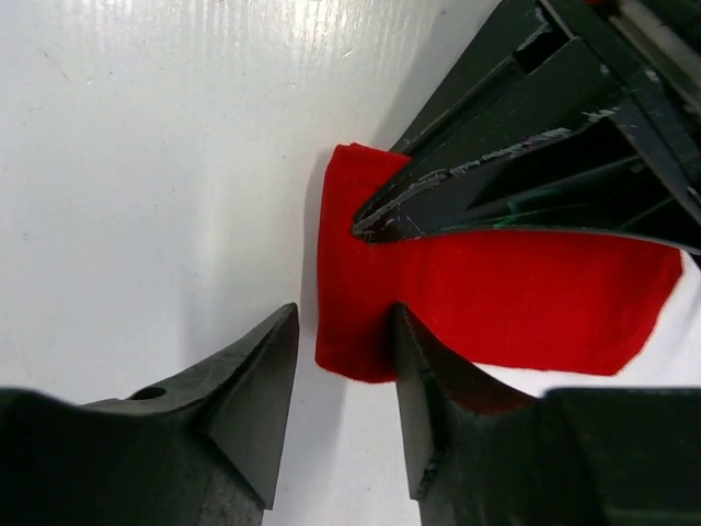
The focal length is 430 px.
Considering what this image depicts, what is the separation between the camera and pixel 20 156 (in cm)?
12.2

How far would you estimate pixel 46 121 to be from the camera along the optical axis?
0.121 meters

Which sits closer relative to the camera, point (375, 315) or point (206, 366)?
point (206, 366)

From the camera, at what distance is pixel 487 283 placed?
0.179 metres

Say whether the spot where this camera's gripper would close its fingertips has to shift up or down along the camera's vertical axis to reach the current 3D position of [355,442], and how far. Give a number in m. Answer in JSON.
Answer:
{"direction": "down", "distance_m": 0.064}

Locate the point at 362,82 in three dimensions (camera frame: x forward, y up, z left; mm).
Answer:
(144, 59, -1)

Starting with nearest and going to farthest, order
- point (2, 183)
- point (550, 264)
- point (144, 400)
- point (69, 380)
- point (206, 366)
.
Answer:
point (144, 400), point (206, 366), point (2, 183), point (69, 380), point (550, 264)

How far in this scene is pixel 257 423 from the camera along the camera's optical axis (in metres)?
0.093

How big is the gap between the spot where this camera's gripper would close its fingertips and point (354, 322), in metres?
0.006

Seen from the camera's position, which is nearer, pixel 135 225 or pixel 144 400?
pixel 144 400

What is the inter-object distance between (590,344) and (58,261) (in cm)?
22.1

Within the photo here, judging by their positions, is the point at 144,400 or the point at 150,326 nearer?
the point at 144,400

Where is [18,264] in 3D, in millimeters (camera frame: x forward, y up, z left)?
(131, -1, 105)

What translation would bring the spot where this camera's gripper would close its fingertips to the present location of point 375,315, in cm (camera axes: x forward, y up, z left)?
(0.5, -0.1, -1.1)

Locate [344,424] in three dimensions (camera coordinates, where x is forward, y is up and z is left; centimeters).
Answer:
(19.0, -7.2, 0.7)

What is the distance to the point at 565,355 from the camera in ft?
0.669

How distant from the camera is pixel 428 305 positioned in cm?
17.1

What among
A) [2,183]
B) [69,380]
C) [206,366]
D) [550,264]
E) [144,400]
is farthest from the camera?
[550,264]

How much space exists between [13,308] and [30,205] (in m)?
0.035

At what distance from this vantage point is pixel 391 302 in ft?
0.512

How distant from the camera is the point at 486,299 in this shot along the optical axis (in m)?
0.182

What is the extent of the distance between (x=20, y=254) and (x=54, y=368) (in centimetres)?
4.1

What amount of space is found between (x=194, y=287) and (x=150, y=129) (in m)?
0.053

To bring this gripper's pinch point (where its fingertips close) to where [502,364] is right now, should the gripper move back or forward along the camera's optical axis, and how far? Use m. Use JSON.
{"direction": "forward", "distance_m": 0.047}

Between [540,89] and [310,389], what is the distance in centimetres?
13.7

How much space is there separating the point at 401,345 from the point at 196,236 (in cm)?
7.7

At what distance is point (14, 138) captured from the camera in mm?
121
